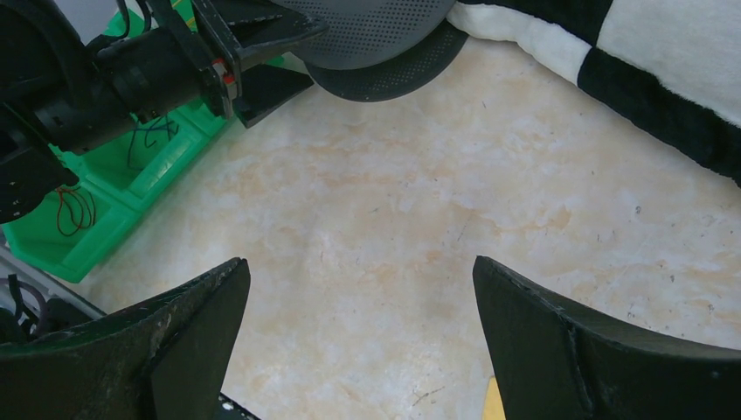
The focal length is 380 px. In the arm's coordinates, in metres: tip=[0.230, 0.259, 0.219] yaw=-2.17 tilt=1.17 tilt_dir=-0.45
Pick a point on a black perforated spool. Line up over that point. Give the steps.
Black perforated spool: at (382, 82)
Going straight down, the gripper lands at: (439, 296)
Error right in the image: about -0.045 m
Error up in the image: about 0.213 m
Image right, in the arm's axes = (cos(yaw), sin(yaw)) = (cos(-2.17), sin(-2.17)) = (-0.564, -0.826)
Image up, in the arm's axes = (-sin(yaw), cos(yaw)) = (0.826, -0.564)
Move = error right * image right + error up * image up = -0.045 * (-0.564, -0.826) + 0.213 * (0.826, -0.564) = (0.201, -0.083) m
Target = tip + move = (0.230, 0.259) + (0.201, -0.083) = (0.431, 0.176) m
Distance to move = sqrt(0.201^2 + (-0.083)^2) = 0.217 m
Already lined up (within 0.02 m)? 0.217 >= 0.02, so no
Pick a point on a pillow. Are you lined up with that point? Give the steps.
Pillow: at (647, 52)
Going straight down, the gripper lands at: (439, 296)
Error right in the image: about 0.157 m
Error up in the image: about 0.146 m
Image right, in the arm's axes = (cos(yaw), sin(yaw)) = (cos(-2.17), sin(-2.17)) = (-0.564, -0.826)
Image up, in the arm's axes = (-sin(yaw), cos(yaw)) = (0.826, -0.564)
Move = error right * image right + error up * image up = 0.157 * (-0.564, -0.826) + 0.146 * (0.826, -0.564) = (0.032, -0.212) m
Target = tip + move = (0.230, 0.259) + (0.032, -0.212) = (0.262, 0.047) m
Distance to move = sqrt(0.032^2 + (-0.212)^2) = 0.214 m
Lined up (within 0.02 m)? 0.214 >= 0.02, so no
